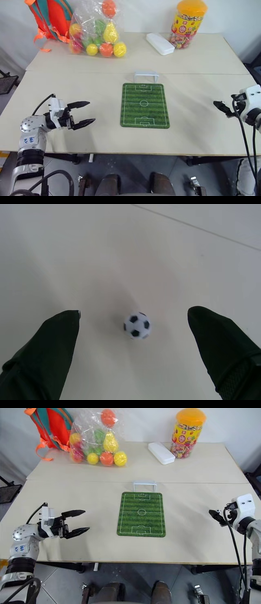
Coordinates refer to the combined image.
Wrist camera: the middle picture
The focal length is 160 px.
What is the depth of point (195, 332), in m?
0.093
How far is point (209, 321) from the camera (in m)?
0.078
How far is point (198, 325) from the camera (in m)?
0.088
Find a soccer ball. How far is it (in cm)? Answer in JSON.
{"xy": [137, 325], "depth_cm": 12.1}
